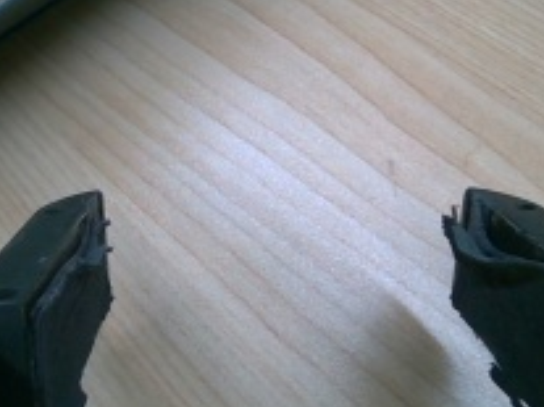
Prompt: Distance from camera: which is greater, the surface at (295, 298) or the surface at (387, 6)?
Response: The surface at (387, 6).

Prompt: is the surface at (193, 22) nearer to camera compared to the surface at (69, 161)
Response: No.

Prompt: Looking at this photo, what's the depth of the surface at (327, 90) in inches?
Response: About 5.7 in.

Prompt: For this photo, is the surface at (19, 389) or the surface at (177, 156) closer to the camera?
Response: The surface at (19, 389).

